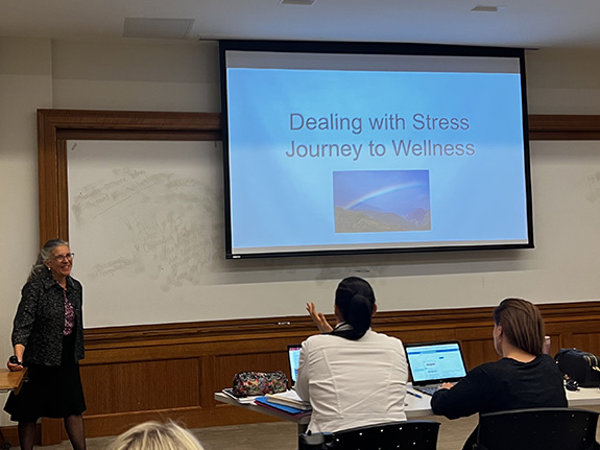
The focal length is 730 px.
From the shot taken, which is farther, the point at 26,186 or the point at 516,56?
the point at 516,56

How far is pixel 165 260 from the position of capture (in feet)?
18.8

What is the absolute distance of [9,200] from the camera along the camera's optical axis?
17.8 ft

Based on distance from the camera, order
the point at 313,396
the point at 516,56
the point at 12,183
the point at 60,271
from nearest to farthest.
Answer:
1. the point at 313,396
2. the point at 60,271
3. the point at 12,183
4. the point at 516,56

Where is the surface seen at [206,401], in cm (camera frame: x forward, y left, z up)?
(573, 74, -139)

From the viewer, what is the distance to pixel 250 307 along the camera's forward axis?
19.4 feet

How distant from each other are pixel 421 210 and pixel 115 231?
2514mm

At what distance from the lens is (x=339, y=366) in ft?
9.69

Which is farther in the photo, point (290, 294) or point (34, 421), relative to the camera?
point (290, 294)

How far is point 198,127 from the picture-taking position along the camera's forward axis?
19.1ft

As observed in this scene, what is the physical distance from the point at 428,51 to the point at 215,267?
8.33ft

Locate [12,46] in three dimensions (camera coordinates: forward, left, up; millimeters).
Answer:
(5462, 2186, 1356)

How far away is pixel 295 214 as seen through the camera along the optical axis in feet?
19.4

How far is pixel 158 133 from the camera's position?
5.78 m

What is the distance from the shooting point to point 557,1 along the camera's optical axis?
519cm

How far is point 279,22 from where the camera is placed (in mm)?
5376

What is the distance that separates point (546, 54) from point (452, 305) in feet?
7.88

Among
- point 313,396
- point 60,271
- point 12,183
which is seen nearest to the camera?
point 313,396

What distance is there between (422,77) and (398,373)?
376 cm

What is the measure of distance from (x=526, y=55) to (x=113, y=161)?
3735mm

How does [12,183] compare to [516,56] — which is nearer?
[12,183]

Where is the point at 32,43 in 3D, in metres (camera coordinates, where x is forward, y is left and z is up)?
(5.49, 2.04, 1.39)

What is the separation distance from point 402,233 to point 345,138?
92cm
